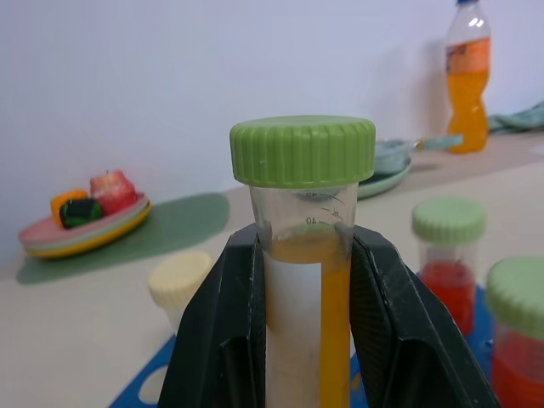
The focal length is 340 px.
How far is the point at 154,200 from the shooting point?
64.8 centimetres

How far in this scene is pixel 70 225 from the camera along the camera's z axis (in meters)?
0.507

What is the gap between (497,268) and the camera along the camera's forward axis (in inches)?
4.92

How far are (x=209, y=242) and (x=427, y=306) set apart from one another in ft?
1.381

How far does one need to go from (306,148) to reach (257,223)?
0.025 m

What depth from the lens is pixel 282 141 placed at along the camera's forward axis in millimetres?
66

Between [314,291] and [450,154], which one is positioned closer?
[314,291]

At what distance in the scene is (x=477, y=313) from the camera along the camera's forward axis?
7.90 inches

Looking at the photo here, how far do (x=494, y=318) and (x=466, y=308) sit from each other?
73 mm

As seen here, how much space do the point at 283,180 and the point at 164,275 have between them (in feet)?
0.421

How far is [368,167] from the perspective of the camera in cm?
7.2

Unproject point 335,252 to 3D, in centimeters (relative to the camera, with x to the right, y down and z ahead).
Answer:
(1.4, 1.1, 7.8)

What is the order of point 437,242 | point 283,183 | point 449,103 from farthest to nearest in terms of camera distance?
1. point 449,103
2. point 437,242
3. point 283,183

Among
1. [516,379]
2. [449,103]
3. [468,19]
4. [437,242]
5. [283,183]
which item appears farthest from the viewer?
[449,103]

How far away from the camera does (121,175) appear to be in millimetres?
593

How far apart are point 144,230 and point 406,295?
54.3 centimetres

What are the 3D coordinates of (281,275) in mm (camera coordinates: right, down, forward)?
(2, 17, 80)

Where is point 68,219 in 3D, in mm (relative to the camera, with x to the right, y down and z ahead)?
(-310, 22, 507)

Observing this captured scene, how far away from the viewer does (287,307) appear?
81 mm

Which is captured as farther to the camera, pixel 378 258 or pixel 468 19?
pixel 468 19

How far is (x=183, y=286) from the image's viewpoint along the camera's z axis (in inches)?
6.60

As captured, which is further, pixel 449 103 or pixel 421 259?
pixel 449 103

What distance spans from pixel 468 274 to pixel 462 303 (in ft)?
0.059
